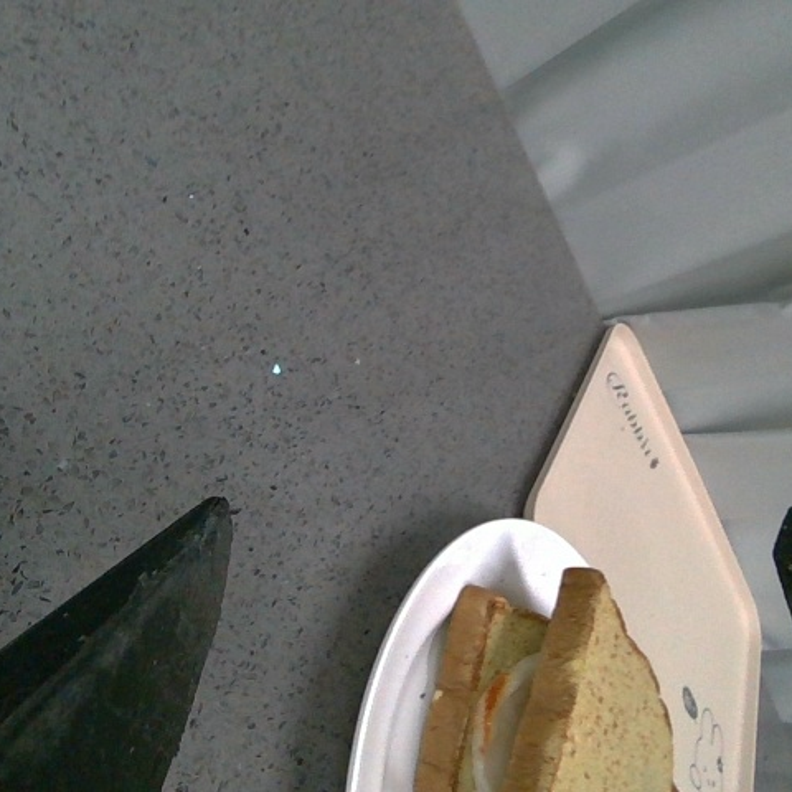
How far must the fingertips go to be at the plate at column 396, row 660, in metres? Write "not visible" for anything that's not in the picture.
That's about 0.159 metres.
